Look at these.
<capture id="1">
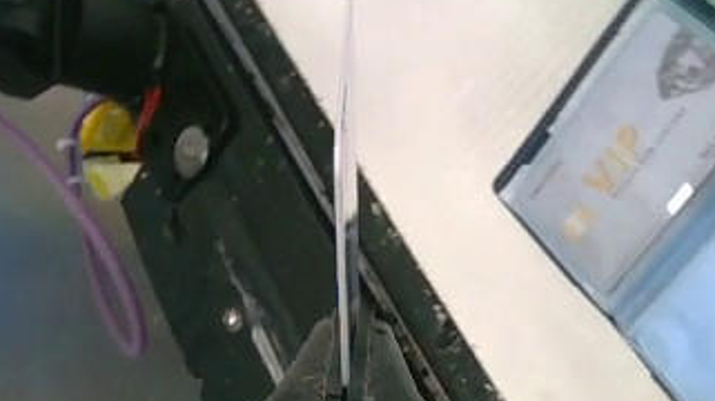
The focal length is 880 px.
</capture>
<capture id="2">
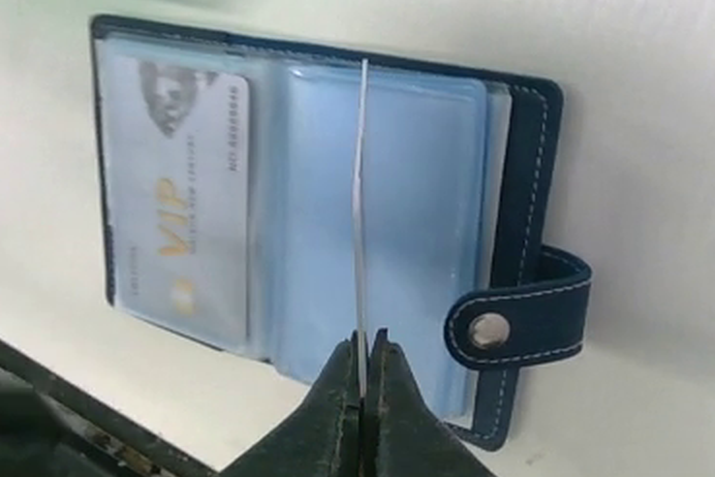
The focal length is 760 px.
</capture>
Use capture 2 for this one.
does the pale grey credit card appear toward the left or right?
left
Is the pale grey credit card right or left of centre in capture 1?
right
